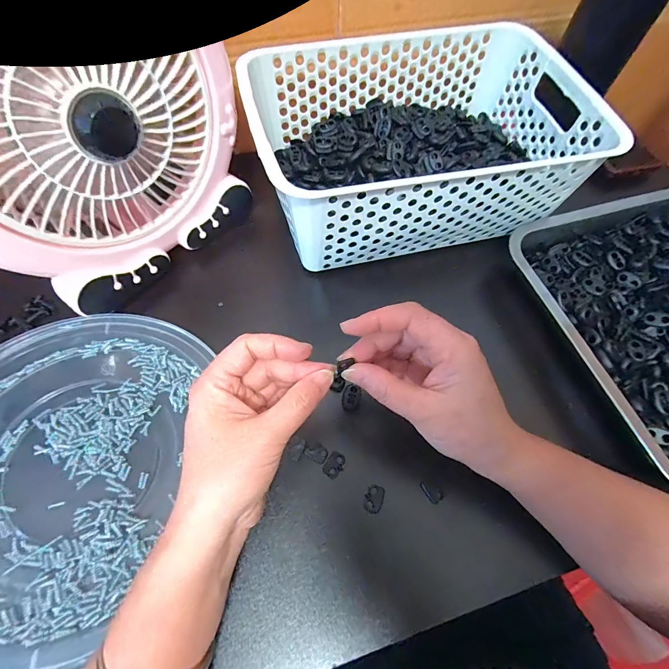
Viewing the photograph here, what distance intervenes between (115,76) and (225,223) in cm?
15.3

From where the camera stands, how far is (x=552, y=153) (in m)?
0.389

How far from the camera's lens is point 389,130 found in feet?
1.306

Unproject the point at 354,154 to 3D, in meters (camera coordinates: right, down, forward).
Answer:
(0.022, -0.195, 0.384)

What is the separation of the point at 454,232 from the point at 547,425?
211 millimetres

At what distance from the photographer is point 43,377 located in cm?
30.3

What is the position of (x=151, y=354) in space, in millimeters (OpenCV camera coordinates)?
(-160, 17, 311)

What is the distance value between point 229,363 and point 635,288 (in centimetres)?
38.0

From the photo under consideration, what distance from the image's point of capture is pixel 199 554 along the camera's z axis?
0.181 metres

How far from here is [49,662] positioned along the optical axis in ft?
0.708

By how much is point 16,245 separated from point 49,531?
20.6cm

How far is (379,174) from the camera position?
358 mm

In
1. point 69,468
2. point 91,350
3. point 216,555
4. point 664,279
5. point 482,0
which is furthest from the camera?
point 482,0

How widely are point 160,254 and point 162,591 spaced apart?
27.6 centimetres

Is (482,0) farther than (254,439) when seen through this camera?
Yes

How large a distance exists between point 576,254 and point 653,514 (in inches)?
9.48

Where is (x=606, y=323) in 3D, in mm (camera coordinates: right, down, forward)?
(242, -10, 317)

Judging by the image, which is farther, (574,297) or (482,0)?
(482,0)

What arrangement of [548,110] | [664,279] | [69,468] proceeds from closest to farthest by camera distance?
[69,468] < [664,279] < [548,110]

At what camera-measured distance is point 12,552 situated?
0.242 metres

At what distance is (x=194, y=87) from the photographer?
298 mm

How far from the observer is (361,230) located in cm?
31.5

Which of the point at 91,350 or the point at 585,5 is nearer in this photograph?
the point at 91,350
